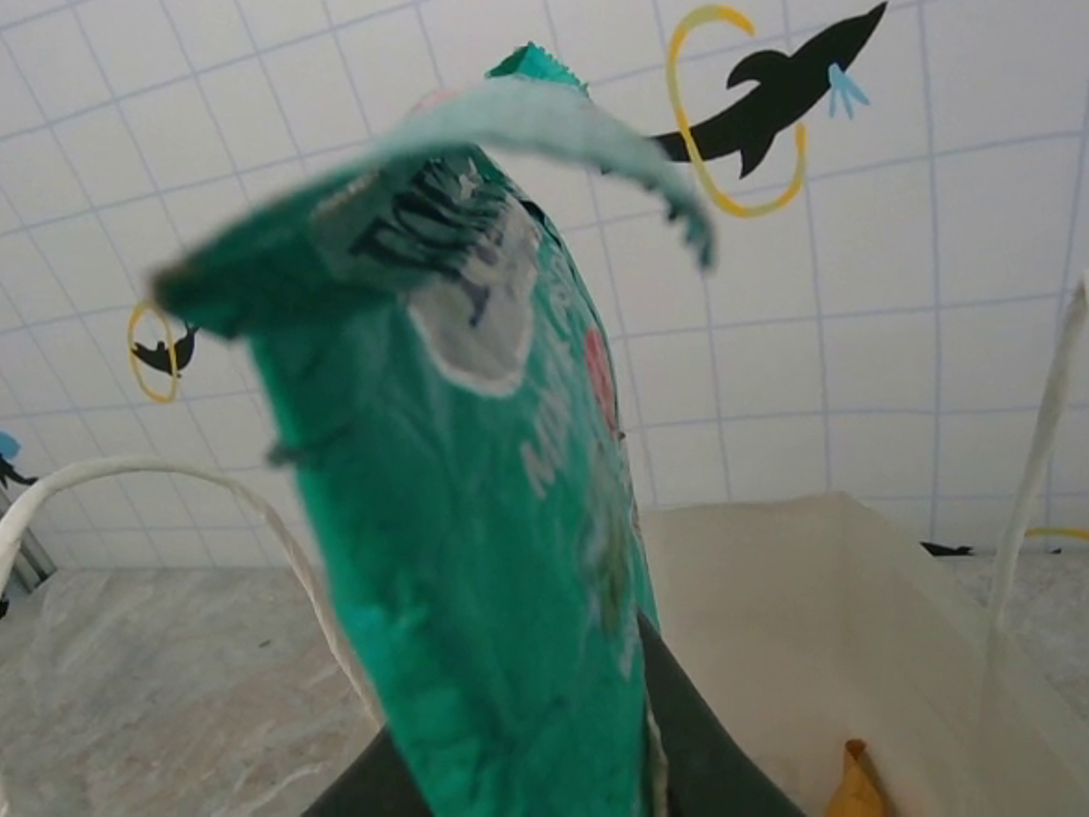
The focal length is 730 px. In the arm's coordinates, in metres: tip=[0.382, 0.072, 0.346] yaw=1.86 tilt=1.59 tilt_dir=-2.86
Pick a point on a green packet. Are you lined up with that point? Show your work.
Green packet: at (410, 465)
Where the gripper would land if lowered straight down: below the picture
Error right in the picture ≈ 0.001 m
Error up in the picture ≈ -0.027 m, ignoring height (the point only appears above the landing spot because of the viewpoint)
Picture right, in the arm's axes = (cos(yaw), sin(yaw)) = (cos(1.86), sin(1.86)) = (-0.285, 0.958)
Picture up, in the arm's axes = (-sin(yaw), cos(yaw)) = (-0.958, -0.285)
Move = error right · picture right + error up · picture up = 0.001 · (-0.285, 0.958) + (-0.027) · (-0.958, -0.285) = (0.026, 0.009) m
New position = tip + move = (0.382, 0.072) + (0.026, 0.009) = (0.408, 0.081) m
Distance to move = √(0.026² + 0.009²) = 0.028 m
Lined up (within 0.02 m)? 0.028 ≥ 0.02, so no
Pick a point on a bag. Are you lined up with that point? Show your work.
Bag: at (821, 632)
Where the gripper would land if lowered straight down: below the picture
Error right in the picture ≈ 0.087 m
Error up in the picture ≈ 0.222 m
Picture right, in the arm's axes = (cos(yaw), sin(yaw)) = (cos(1.86), sin(1.86)) = (-0.285, 0.958)
Picture up, in the arm's axes = (-sin(yaw), cos(yaw)) = (-0.958, -0.285)
Move = error right · picture right + error up · picture up = 0.087 · (-0.285, 0.958) + 0.222 · (-0.958, -0.285) = (-0.237, 0.020) m
New position = tip + move = (0.382, 0.072) + (-0.237, 0.020) = (0.145, 0.092) m
Distance to move = √((-0.237)² + 0.020²) = 0.238 m
Lined up (within 0.02 m)? 0.238 ≥ 0.02, so no
